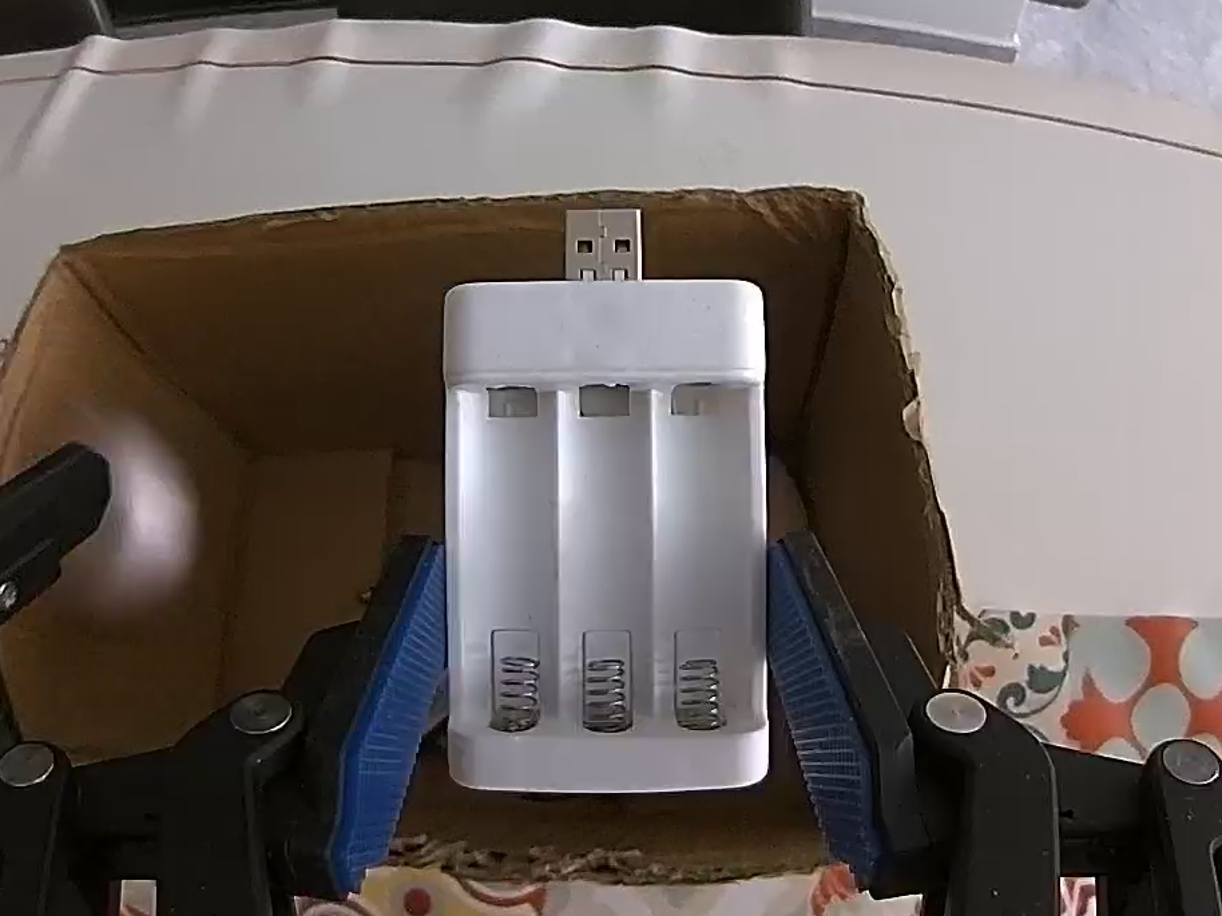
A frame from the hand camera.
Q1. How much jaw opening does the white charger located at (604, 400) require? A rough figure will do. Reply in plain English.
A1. 47mm

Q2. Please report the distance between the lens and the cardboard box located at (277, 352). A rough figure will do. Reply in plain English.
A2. Approximately 252mm.

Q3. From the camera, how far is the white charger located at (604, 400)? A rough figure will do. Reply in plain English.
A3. Somewhere near 121mm.

